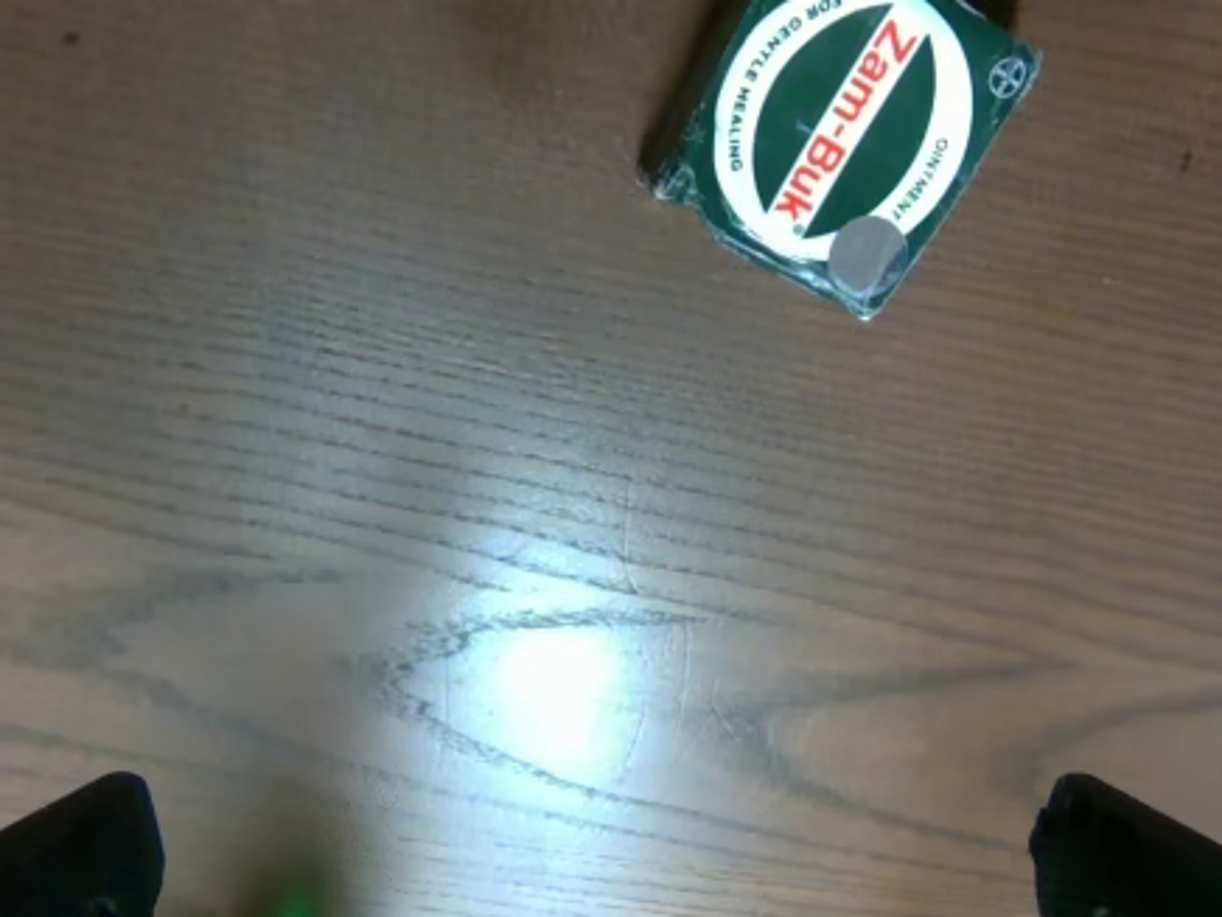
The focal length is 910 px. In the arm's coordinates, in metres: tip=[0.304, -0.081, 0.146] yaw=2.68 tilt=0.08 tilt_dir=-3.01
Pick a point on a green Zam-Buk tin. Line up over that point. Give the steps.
Green Zam-Buk tin: at (859, 93)
Where the gripper would land: (550, 392)
Error right in the picture: about 0.064 m
Error up in the picture: about 0.072 m
Picture right, in the arm's axes = (cos(yaw), sin(yaw)) = (cos(2.68), sin(2.68)) = (-0.895, 0.445)
Picture up, in the arm's axes = (-sin(yaw), cos(yaw)) = (-0.445, -0.895)
Move = error right * picture right + error up * picture up = 0.064 * (-0.895, 0.445) + 0.072 * (-0.445, -0.895) = (-0.089, -0.036) m
Target = tip + move = (0.304, -0.081) + (-0.089, -0.036) = (0.215, -0.117) m
Distance to move = sqrt((-0.089)^2 + (-0.036)^2) = 0.096 m
Lined up before moving (within 0.02 m)? 0.096 >= 0.02, so no
